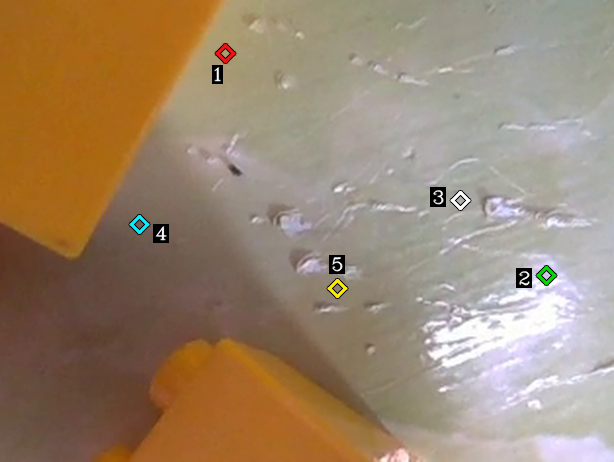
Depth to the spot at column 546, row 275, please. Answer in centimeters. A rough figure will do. Around 10 centimeters.
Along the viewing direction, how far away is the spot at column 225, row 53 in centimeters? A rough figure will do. The camera is 9 centimeters from the spot at column 225, row 53.
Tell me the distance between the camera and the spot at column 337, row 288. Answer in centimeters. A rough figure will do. About 10 centimeters from the camera.
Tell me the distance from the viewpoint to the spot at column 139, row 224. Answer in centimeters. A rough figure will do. The depth is 9 centimeters.
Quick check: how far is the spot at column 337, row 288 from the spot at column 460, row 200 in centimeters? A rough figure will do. Just about 2 centimeters.
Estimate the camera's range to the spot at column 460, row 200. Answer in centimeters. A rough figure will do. Depth: 10 centimeters.
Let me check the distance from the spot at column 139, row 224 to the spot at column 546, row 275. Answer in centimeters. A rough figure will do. My estimate is 5 centimeters.
